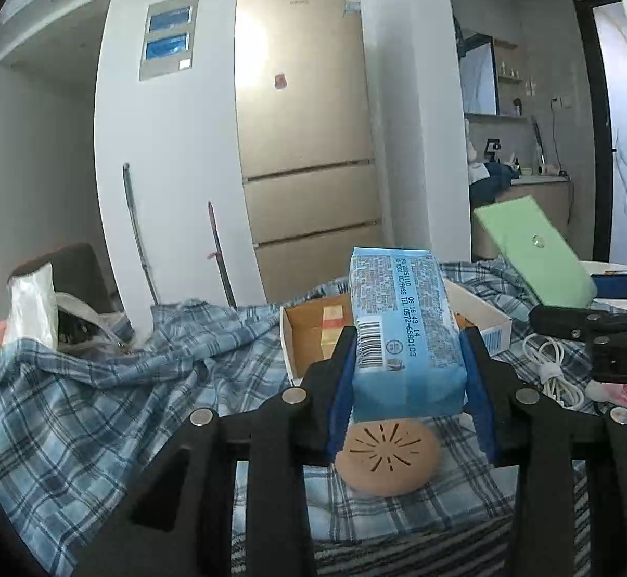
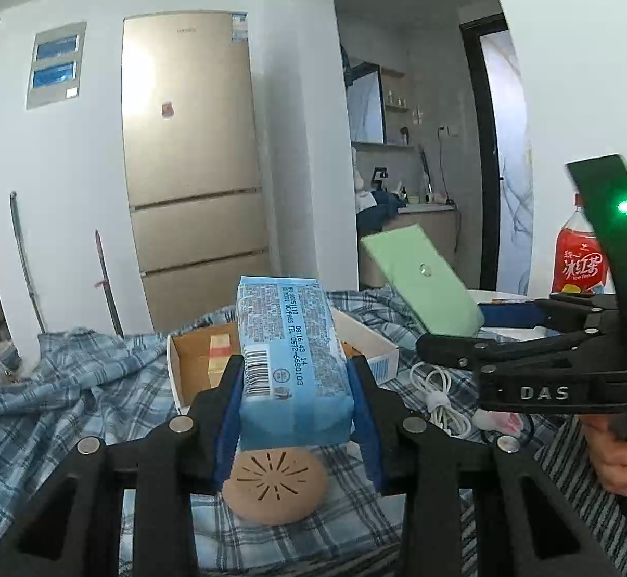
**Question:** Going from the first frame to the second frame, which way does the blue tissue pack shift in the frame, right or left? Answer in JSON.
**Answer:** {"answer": "left"}

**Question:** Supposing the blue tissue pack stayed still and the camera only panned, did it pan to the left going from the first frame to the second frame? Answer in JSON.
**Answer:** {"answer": "no"}

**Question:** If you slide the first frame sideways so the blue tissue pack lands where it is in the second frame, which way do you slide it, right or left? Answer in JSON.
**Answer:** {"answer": "left"}

